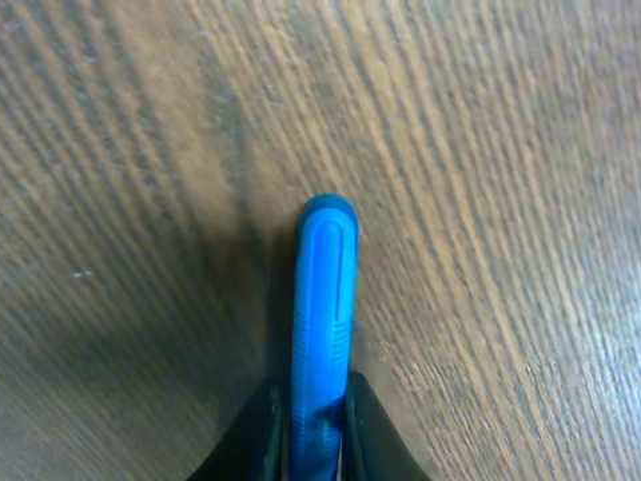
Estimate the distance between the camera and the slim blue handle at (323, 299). 7.6 cm
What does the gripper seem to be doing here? Gripping a slim item
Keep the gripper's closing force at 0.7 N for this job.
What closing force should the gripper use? 0.7 N
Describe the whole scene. A slim blue object with a rounded end and fine ridges lies over a brown wooden surface with streaky grain. Dark gripper jaws sit on either side of it at the bottom of the photo. The picture is slightly blurry, and the right side of the surface looks brighter.
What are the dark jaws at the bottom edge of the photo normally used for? They are used to grasp and hold objects.
